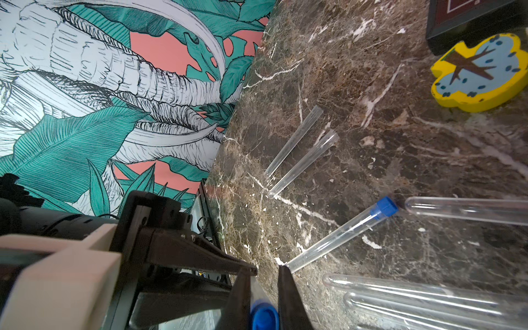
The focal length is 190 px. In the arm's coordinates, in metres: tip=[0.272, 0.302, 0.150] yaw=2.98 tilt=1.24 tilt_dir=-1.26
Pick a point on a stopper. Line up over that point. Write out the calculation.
Stopper: at (264, 317)
Where the gripper would land: (262, 275)
Error right in the image ≈ 0.006 m
Error up in the image ≈ -0.015 m
Image right, in the arm's axes = (cos(yaw), sin(yaw)) = (cos(2.98), sin(2.98)) = (-0.987, 0.161)
Image up, in the arm's axes = (-sin(yaw), cos(yaw)) = (-0.161, -0.987)
Move = error right · image right + error up · image up = 0.006 · (-0.987, 0.161) + (-0.015) · (-0.161, -0.987) = (-0.004, 0.016) m
Target = tip + move = (0.272, 0.302) + (-0.004, 0.016) = (0.268, 0.318) m
Length of the move = √((-0.004)² + 0.016²) = 0.016 m
Lined up to begin with (within 0.02 m)? 0.016 < 0.02, so yes
